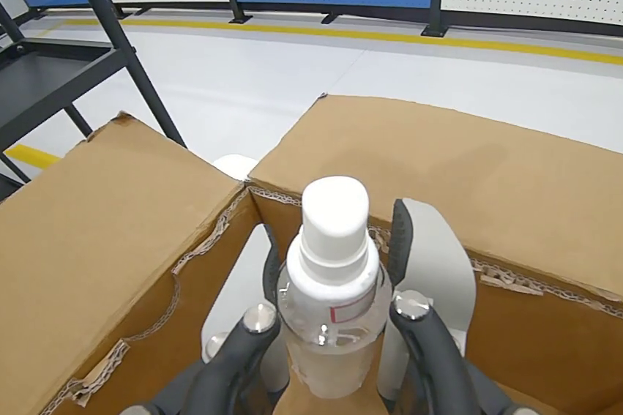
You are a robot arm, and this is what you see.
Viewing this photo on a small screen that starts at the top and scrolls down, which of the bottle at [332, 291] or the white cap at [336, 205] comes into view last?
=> The bottle.
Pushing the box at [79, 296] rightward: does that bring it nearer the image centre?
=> Yes.
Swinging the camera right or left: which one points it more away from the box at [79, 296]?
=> Right.
